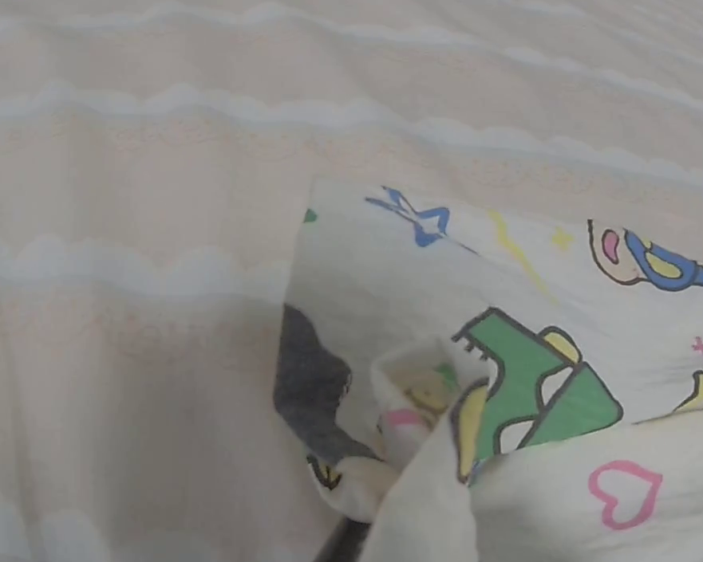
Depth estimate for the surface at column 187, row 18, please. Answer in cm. 18.8 centimetres, roughly.
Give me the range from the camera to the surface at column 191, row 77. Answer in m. 0.163 metres or so.
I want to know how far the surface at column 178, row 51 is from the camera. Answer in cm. Its depth is about 17.3 centimetres.
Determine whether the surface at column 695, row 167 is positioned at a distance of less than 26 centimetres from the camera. yes
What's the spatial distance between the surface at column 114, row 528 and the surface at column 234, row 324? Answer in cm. Looks like 6.1 centimetres.
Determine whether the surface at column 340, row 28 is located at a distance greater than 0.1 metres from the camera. yes
